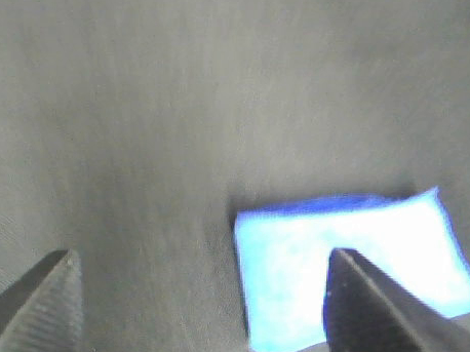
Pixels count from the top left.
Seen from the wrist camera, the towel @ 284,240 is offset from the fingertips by 6.4 cm right.
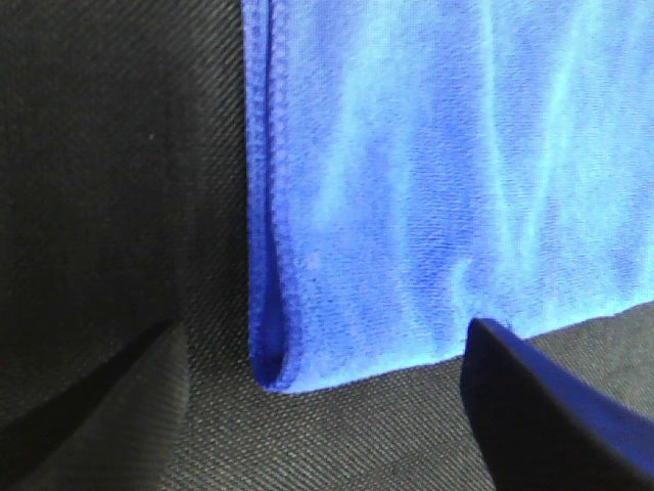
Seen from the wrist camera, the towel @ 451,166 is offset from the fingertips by 4.4 cm right.
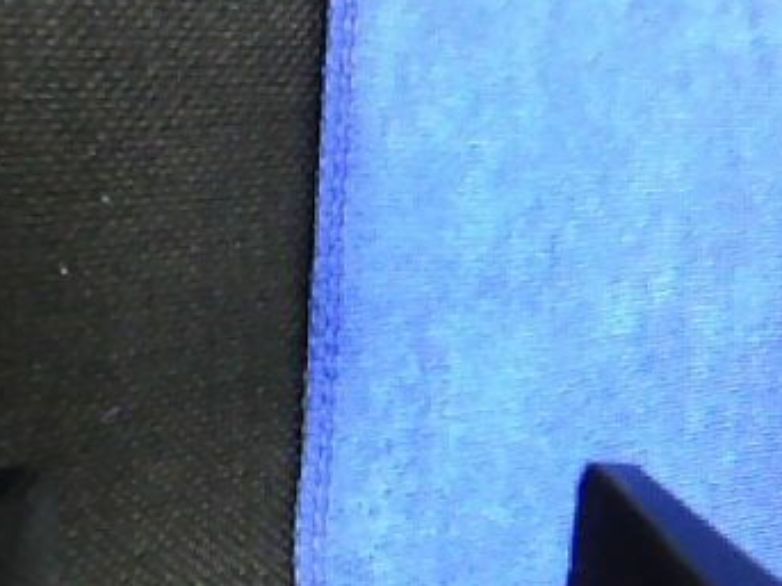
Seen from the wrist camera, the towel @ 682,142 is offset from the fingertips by 7.3 cm right.
